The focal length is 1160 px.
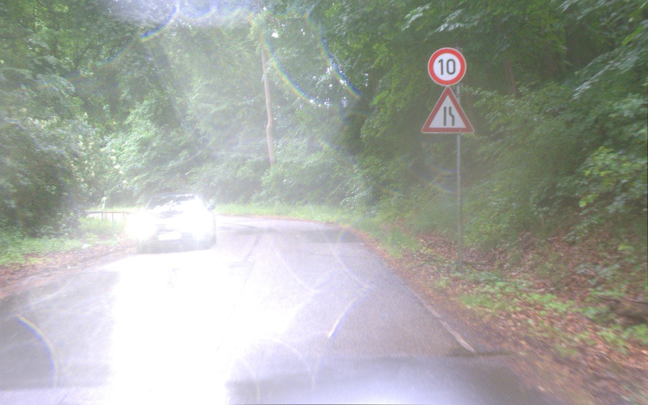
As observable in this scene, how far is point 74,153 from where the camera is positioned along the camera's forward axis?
3103 cm

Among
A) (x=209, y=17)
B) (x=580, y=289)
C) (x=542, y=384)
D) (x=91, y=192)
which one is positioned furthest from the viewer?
(x=209, y=17)

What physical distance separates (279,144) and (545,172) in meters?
49.1

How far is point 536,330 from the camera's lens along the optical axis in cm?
1157

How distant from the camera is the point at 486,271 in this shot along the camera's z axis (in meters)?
18.8

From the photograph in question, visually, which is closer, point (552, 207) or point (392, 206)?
point (552, 207)

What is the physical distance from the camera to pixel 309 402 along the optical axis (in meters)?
7.98

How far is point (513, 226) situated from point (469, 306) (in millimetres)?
10521

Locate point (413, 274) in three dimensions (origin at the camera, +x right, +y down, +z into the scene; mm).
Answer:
(1509, 1235, 18941)

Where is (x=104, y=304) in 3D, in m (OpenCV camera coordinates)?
(-2.76, 1.34, 14.69)

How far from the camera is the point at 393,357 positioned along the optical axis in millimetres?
10082

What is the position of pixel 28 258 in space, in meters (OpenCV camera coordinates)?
(-6.20, 1.25, 24.42)

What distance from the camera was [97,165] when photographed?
35085 mm

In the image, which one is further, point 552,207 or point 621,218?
point 552,207

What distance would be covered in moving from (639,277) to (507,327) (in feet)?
14.0

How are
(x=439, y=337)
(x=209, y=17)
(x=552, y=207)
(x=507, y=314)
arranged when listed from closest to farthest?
(x=439, y=337) → (x=507, y=314) → (x=552, y=207) → (x=209, y=17)

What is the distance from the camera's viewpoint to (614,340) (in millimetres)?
10997

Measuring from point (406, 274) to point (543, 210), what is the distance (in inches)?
132

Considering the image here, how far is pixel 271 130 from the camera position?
71.3m

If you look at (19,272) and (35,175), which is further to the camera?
(35,175)

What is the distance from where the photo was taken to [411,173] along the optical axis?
46.6 meters

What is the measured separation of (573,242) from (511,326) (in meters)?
7.49

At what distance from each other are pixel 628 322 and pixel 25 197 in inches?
957
